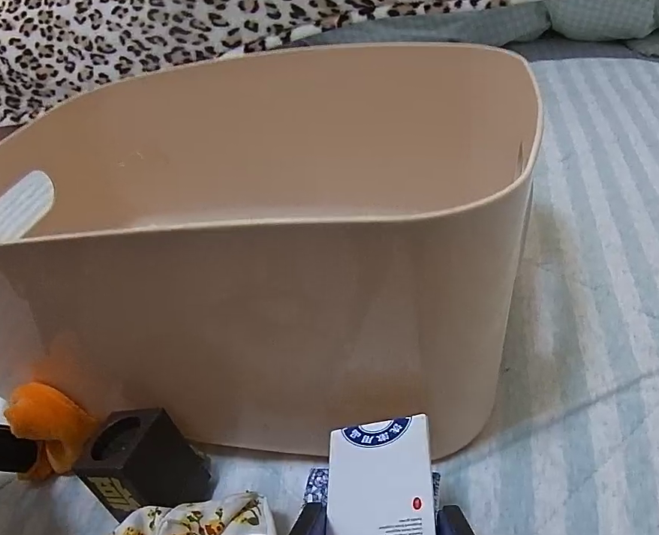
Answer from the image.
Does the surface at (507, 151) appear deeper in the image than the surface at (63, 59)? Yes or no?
no

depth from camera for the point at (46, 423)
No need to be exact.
about 21 centimetres

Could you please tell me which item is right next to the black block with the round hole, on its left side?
A soft orange object is right next to the black block on its left.

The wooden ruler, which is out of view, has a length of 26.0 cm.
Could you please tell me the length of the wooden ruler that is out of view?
The wooden ruler is 26.0 cm long.

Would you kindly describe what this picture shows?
The picture shows a large beige plastic bin on a pale blue and white striped bed cover, with a white box, a black block, a soft orange object and a floral cloth in front of it.

